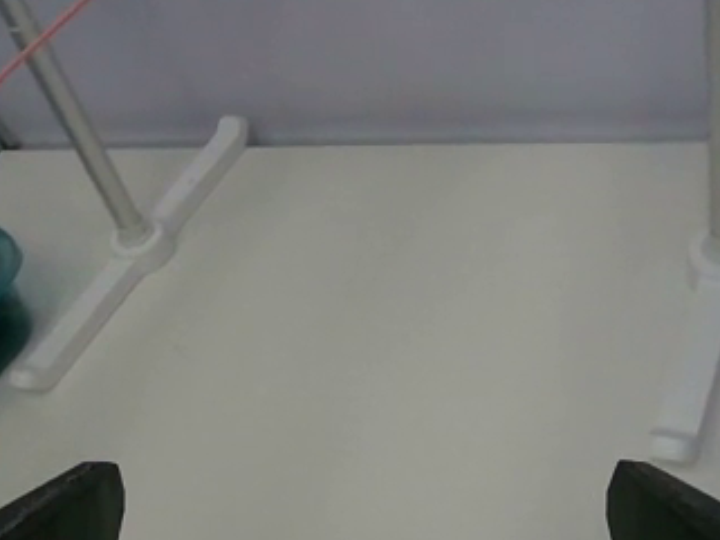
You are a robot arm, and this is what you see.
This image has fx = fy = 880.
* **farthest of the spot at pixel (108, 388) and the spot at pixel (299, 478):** spot at pixel (108, 388)
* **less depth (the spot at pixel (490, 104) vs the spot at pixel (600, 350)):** spot at pixel (600, 350)
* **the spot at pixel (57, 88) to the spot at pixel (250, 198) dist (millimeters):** 224
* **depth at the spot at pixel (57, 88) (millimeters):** 732
